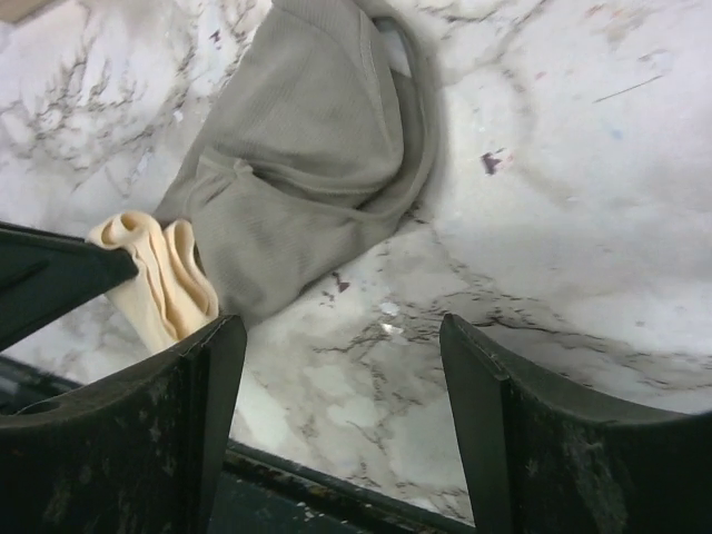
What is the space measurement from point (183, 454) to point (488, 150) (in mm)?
130

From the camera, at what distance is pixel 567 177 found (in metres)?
0.139

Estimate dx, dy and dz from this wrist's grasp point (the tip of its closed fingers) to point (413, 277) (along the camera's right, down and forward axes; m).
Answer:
(0.027, -0.017, 0.022)

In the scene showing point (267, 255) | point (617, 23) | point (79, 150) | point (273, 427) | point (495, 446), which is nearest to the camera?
point (495, 446)

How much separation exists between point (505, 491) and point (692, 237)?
9.4 centimetres

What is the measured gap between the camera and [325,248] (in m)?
0.178

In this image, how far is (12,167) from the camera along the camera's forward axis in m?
0.344

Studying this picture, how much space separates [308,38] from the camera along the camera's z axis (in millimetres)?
160

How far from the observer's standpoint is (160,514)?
0.088 meters

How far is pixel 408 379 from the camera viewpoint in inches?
6.98

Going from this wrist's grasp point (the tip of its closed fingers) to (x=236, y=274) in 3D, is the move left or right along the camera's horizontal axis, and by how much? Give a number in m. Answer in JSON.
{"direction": "left", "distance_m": 0.047}

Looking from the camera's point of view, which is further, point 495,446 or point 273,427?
point 273,427

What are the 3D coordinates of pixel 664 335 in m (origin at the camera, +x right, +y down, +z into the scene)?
(0.092, 0.020, 0.130)

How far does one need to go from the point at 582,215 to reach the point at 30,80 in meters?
0.377

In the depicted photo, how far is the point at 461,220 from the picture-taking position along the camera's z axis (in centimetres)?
15.9

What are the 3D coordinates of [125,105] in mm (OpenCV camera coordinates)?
(-140, -98, 257)

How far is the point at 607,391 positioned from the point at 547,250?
1.93 inches

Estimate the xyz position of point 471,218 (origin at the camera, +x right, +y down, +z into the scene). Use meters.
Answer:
(0.040, -0.019, 0.157)

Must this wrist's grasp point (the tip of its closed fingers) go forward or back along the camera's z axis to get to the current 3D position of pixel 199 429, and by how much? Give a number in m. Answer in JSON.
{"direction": "back", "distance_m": 0.041}

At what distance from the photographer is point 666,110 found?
12.4 centimetres

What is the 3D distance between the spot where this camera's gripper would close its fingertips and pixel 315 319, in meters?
0.052

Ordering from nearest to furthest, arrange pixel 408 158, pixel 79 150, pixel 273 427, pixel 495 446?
1. pixel 495 446
2. pixel 408 158
3. pixel 273 427
4. pixel 79 150

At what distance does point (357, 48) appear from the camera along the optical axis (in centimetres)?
15.3

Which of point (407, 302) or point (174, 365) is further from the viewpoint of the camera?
point (407, 302)

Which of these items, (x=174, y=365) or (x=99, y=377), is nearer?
(x=174, y=365)

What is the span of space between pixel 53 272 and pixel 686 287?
243mm

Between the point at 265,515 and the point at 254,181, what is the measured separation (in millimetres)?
178
